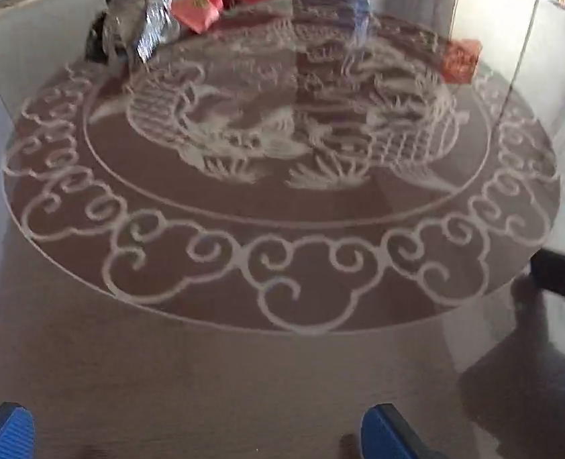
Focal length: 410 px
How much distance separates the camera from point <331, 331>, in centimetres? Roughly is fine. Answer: Roughly 14 centimetres
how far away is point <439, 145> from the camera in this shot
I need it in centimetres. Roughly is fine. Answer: Roughly 22 centimetres
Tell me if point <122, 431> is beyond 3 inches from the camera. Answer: Yep
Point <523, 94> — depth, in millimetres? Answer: Roughly 275 millimetres
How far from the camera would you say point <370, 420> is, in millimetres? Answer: Roughly 109 millimetres
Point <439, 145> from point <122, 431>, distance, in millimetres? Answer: Roughly 207 millimetres
